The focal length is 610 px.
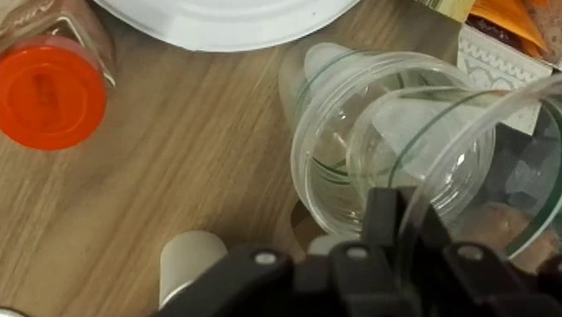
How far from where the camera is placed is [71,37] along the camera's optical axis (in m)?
0.252

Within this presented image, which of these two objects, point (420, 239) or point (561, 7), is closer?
point (420, 239)

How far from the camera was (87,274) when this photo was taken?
405 millimetres

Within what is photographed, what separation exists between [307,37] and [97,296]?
0.222 m

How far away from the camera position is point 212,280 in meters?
0.116

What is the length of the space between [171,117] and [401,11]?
15.5cm

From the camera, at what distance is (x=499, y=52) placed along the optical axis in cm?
31.1

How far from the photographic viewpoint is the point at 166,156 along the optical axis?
1.247ft

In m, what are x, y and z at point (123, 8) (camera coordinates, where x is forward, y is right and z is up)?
(0.312, -0.081, 0.077)

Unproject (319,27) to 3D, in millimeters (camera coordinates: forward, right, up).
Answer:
(346, 22, 74)

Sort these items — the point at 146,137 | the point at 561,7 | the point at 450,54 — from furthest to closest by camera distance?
the point at 146,137
the point at 561,7
the point at 450,54

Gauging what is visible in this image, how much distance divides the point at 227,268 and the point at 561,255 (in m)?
0.069

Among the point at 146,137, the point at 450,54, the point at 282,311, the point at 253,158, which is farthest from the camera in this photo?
the point at 253,158

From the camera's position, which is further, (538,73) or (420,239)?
(538,73)

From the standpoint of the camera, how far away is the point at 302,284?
0.390ft

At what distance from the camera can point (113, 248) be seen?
1.315 ft

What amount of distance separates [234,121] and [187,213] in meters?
0.071

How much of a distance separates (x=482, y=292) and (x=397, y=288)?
0.050 feet

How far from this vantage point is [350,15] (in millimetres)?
369

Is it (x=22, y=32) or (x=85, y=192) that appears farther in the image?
(x=85, y=192)

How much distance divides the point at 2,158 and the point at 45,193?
32 mm

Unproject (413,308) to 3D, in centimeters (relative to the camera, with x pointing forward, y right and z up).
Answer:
(10.2, 2.2, -2.5)

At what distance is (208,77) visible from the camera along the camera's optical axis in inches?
14.31
